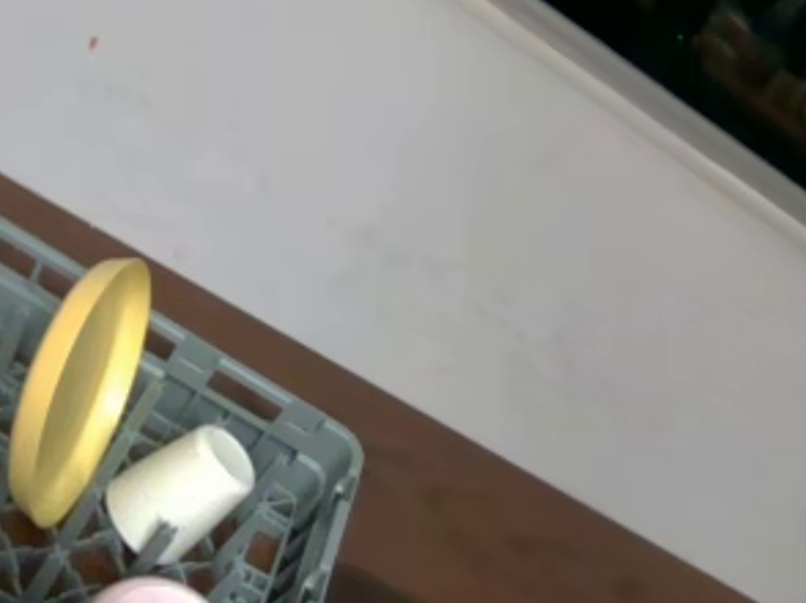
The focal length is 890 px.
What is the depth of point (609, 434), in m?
0.91
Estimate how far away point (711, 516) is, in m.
0.96
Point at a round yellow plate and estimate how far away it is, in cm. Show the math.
Pixel: (91, 343)
Edges: (33, 518), (119, 261)
Size in pixels = sqrt((119 - 33)**2 + (518 - 261)**2) = 271 px
True size ~ 16.9 cm
Distance = focal length * true size / size in pixels = 890 * 16.9 / 271 = 55.5 cm
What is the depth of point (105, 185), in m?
0.82
